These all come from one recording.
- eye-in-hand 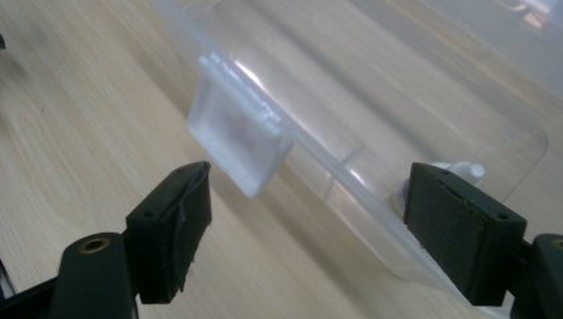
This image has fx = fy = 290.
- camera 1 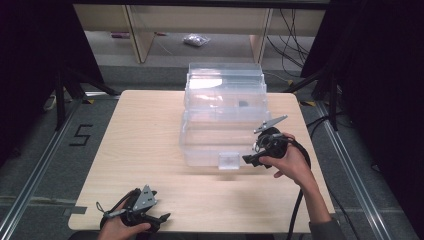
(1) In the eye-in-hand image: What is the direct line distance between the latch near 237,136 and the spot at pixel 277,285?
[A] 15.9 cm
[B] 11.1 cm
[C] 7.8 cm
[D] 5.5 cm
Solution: B
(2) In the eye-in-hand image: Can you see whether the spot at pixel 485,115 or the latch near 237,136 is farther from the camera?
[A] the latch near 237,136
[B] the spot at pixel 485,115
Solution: B
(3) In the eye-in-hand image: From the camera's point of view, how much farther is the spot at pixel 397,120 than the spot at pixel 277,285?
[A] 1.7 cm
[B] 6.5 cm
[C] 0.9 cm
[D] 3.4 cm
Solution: D
